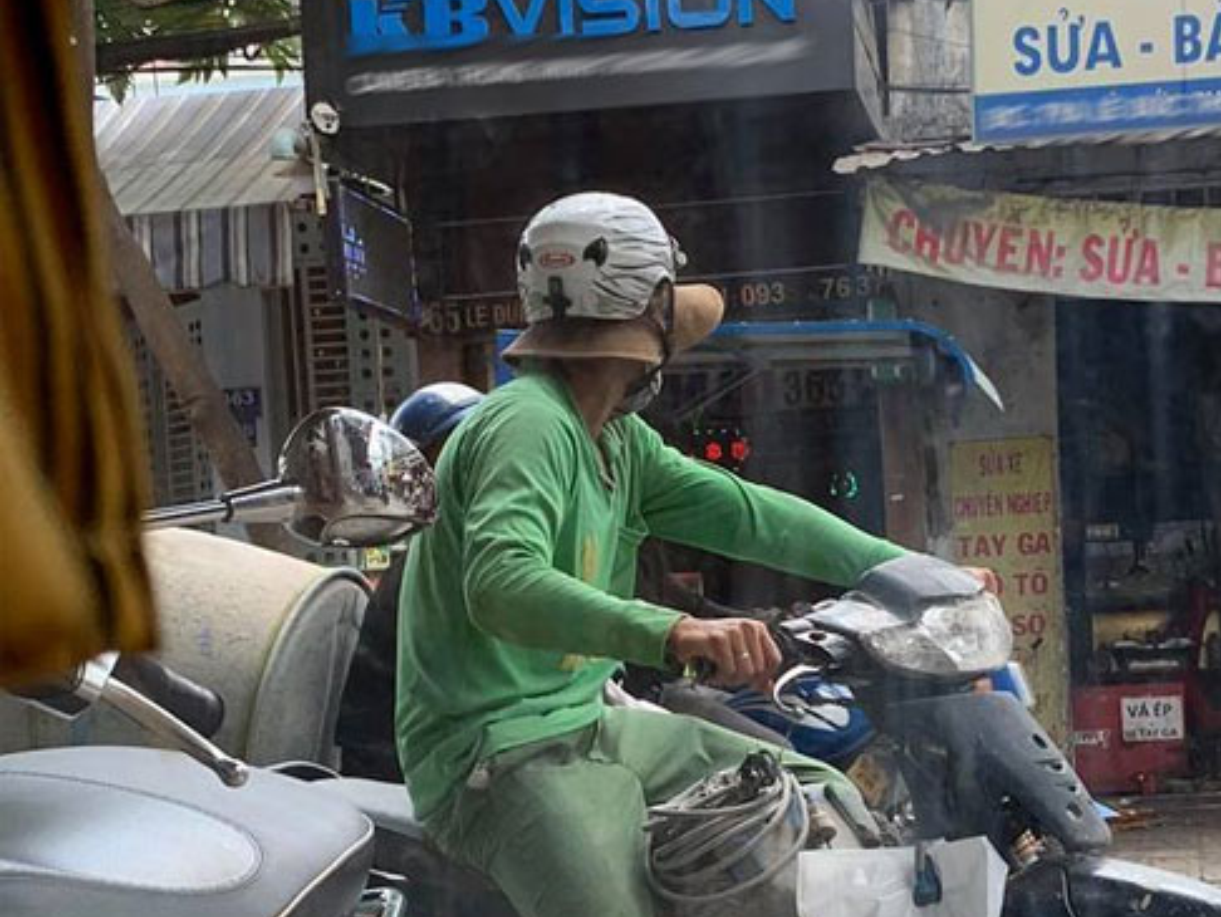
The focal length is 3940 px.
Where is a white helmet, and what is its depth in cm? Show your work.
Position in the image: (594, 260)
Edge pixels: (516, 275), (674, 244)
Size in the image = √((674 - 516)² + (275 - 244)²) = 161 px
Real size ≈ 18.7 cm
Depth = focal length · real size / size in the image = 3940 · 18.7 / 161 = 457.6 cm
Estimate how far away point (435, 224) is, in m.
4.554
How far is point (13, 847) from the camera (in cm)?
435.5
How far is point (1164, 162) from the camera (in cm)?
420.6
